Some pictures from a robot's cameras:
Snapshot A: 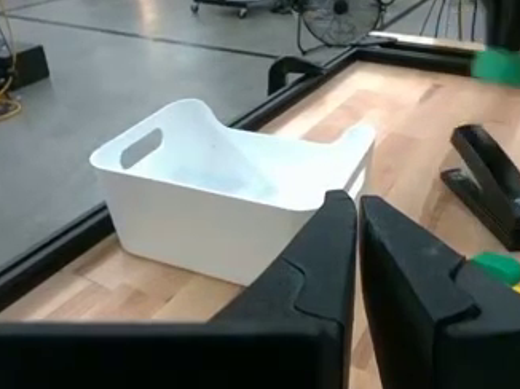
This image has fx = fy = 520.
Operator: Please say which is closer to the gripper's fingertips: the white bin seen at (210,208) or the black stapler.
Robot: white bin
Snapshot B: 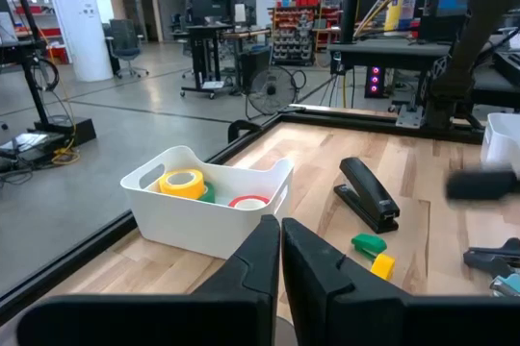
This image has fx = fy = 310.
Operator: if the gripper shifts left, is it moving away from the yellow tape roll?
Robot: no
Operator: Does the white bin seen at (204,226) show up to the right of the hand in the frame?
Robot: no
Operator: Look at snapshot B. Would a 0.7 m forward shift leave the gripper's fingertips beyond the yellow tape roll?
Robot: yes
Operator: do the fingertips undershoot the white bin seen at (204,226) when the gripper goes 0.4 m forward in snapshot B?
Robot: no
